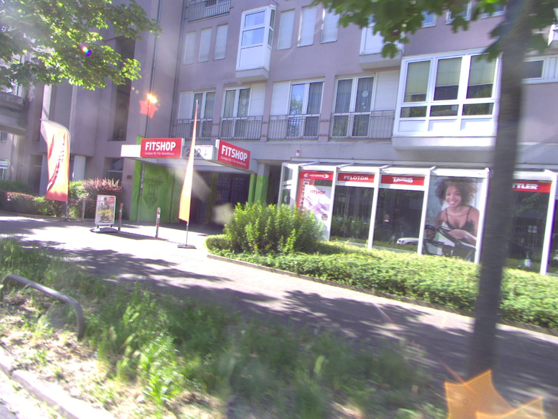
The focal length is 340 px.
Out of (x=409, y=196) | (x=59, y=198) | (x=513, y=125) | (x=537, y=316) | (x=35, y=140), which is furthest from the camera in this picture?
(x=35, y=140)

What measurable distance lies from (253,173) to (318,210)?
13.4 ft

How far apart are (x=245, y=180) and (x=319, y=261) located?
676 inches

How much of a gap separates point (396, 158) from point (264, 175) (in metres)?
5.33

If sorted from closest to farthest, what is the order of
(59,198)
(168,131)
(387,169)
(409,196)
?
(387,169) → (59,198) → (409,196) → (168,131)

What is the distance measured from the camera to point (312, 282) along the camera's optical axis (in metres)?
6.76

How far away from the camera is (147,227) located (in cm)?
1400

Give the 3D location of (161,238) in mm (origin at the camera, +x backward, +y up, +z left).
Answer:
(-10806, -890, 3752)

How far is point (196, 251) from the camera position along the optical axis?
8883mm

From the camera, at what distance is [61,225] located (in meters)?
11.5

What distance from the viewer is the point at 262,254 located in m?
7.78

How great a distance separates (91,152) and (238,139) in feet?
25.2

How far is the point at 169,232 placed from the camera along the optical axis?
12936mm

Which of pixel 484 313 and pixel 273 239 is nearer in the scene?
pixel 484 313

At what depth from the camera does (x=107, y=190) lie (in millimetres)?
14747

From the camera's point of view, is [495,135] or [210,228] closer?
[495,135]

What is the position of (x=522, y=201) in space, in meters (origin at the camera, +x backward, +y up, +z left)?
(-1.71, 0.04, -1.17)

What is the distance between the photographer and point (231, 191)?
70.3 feet

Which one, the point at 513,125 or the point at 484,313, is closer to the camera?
the point at 513,125

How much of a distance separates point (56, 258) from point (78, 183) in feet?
39.0

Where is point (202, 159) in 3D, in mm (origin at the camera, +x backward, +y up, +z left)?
(-12140, 1684, 2708)

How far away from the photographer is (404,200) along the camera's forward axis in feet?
48.8

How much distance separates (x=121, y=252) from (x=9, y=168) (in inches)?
956
